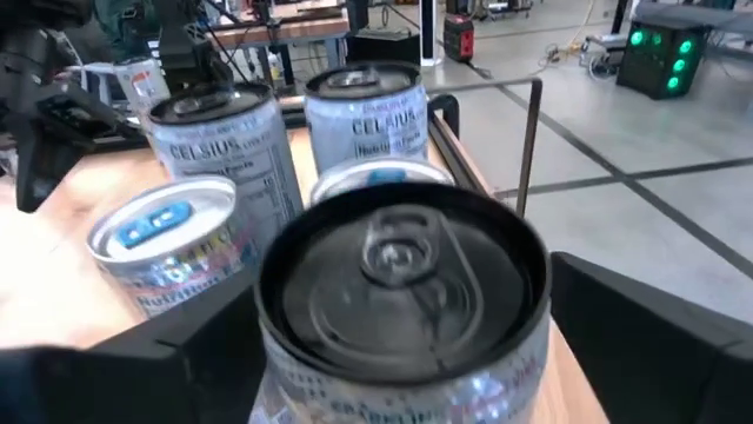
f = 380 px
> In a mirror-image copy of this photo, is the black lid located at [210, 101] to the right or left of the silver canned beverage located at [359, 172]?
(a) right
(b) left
a
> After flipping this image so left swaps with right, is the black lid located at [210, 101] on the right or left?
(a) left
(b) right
b
